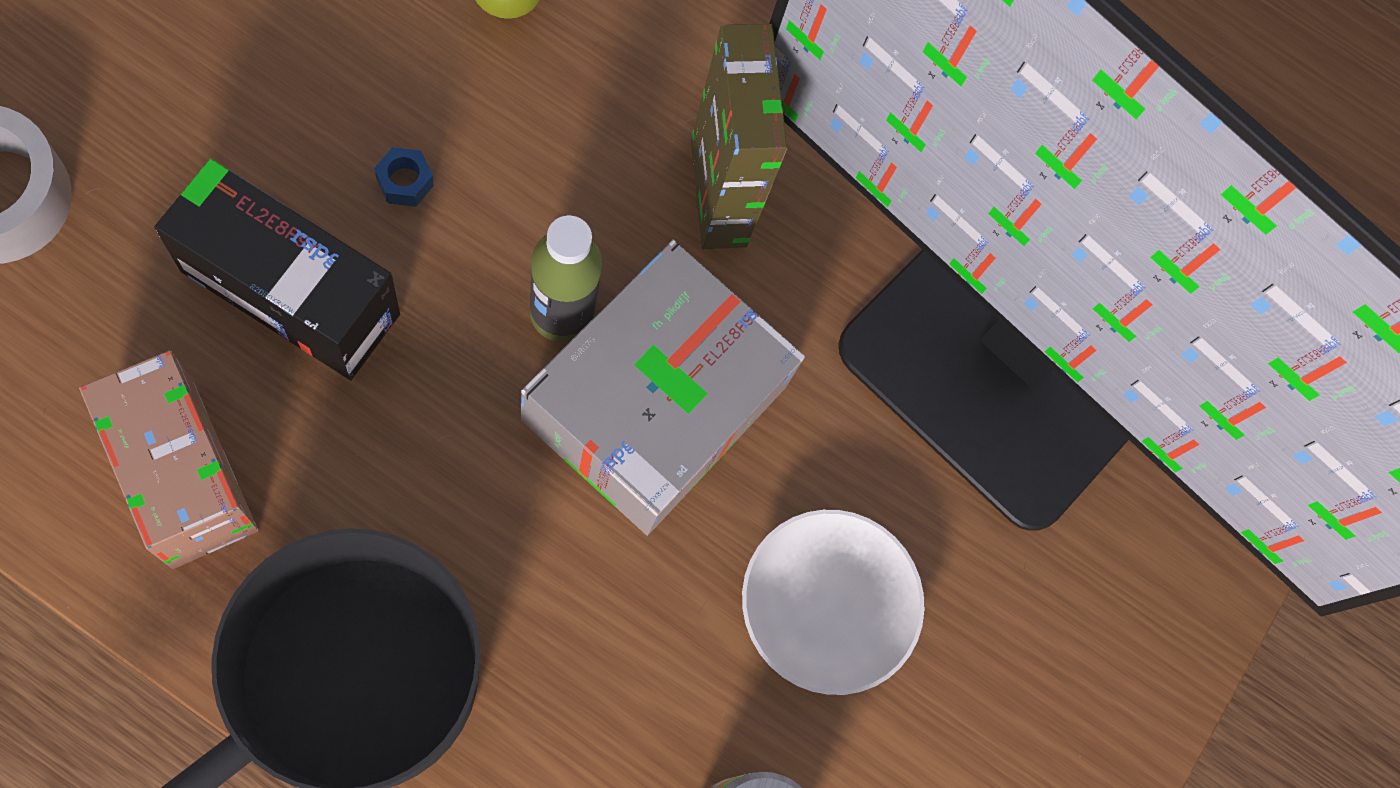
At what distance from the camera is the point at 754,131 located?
100.8 cm

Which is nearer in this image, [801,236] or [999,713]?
[999,713]

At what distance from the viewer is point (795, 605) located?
3.615ft

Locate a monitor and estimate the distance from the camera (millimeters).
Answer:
[1110, 275], 954 millimeters

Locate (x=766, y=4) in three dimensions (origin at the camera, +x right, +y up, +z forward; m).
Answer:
(0.055, 0.325, 1.244)

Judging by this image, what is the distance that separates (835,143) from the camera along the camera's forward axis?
109.3cm

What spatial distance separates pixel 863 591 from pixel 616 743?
0.700 ft

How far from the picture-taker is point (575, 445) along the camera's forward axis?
1.051m

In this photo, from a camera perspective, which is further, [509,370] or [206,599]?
[509,370]

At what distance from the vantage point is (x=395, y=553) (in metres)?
1.033

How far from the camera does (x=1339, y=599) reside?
103.4 cm

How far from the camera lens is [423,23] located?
3.940ft

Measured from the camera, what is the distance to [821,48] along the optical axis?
3.324ft

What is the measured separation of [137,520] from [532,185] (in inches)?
15.47

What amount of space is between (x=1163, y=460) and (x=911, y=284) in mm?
238

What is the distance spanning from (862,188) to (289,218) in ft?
1.364

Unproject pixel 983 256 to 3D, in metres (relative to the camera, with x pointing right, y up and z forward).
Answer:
(0.200, 0.097, 1.054)

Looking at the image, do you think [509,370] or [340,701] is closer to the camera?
[340,701]
